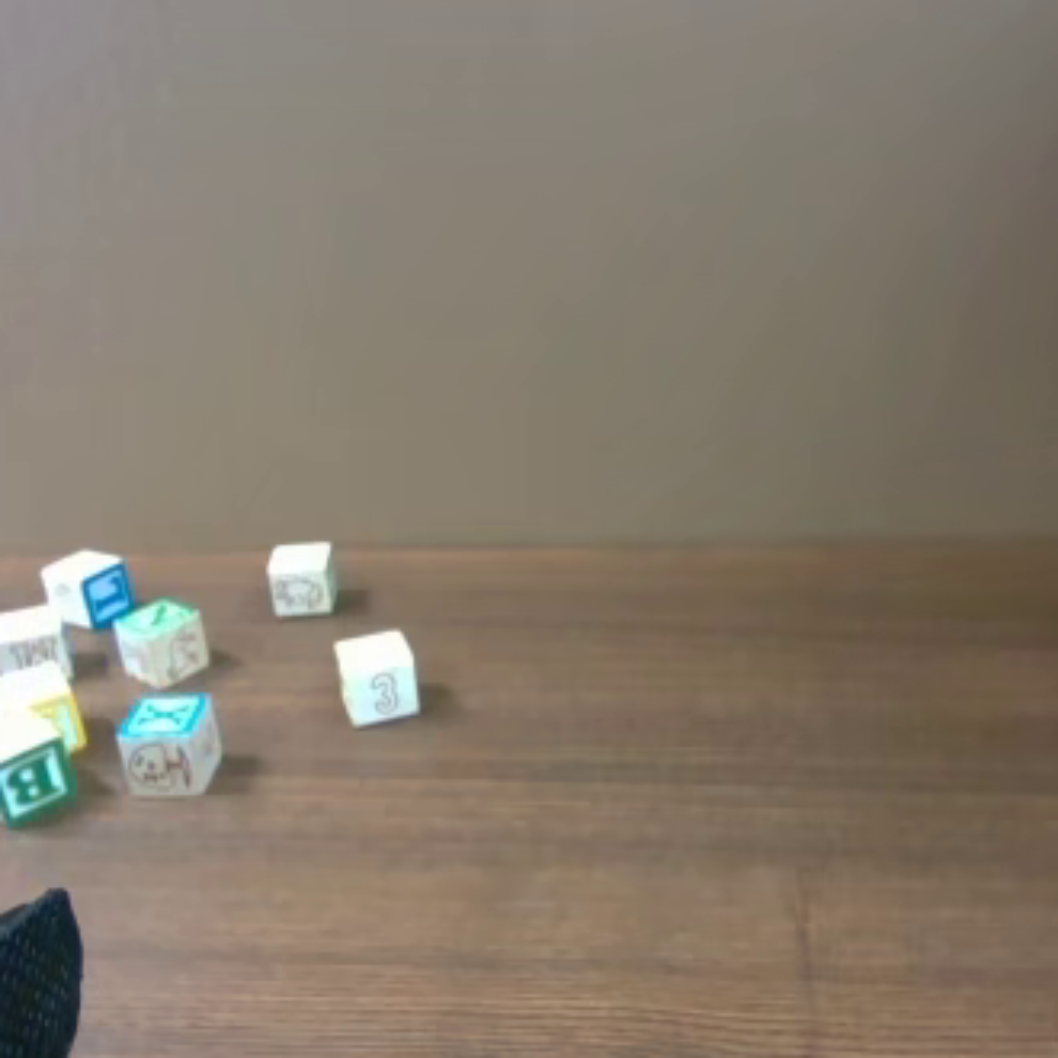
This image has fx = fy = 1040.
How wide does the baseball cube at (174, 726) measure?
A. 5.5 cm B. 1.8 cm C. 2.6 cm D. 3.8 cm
D.
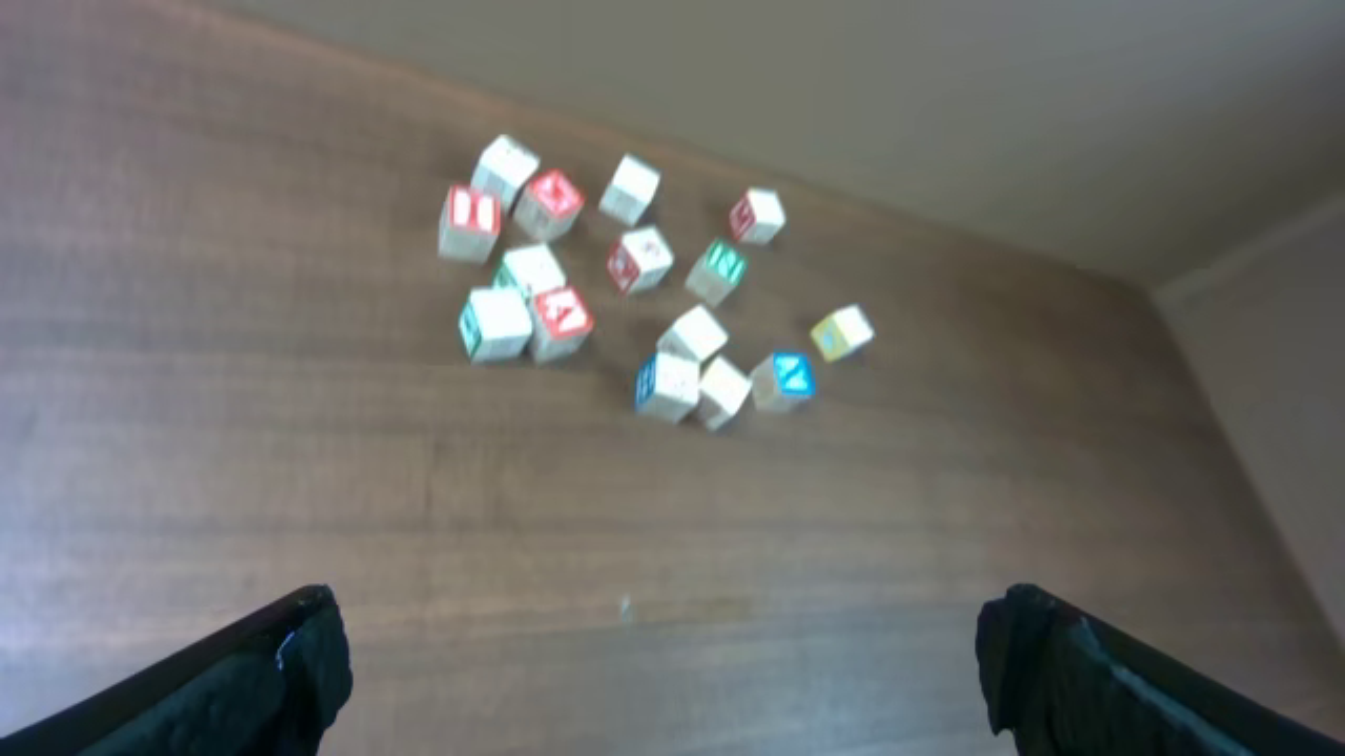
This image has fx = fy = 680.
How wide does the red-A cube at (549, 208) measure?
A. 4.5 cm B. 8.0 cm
A.
